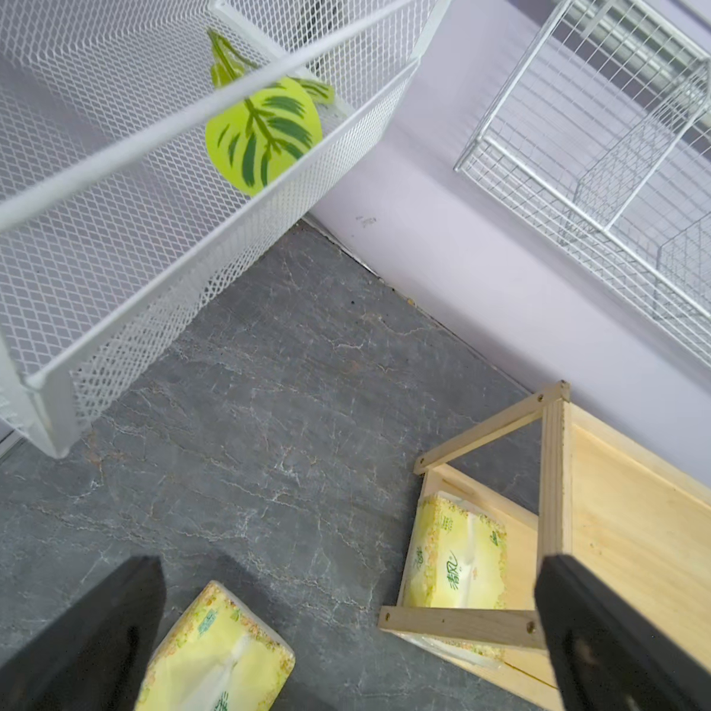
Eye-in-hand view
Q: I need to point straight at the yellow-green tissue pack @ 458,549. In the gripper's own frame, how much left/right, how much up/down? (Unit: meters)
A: Move the gripper 0.118 meters to the right and 0.263 meters down.
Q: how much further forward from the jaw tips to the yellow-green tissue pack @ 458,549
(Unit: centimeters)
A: Still 21.4 centimeters.
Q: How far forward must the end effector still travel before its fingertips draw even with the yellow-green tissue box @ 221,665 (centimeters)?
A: About 11.1 centimeters.
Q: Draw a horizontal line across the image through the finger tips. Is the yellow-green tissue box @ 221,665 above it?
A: No.
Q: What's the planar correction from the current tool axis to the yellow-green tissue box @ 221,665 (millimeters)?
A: The sideways and vertical offset from the gripper's axis to the yellow-green tissue box @ 221,665 is 94 millimeters to the left and 255 millimeters down.
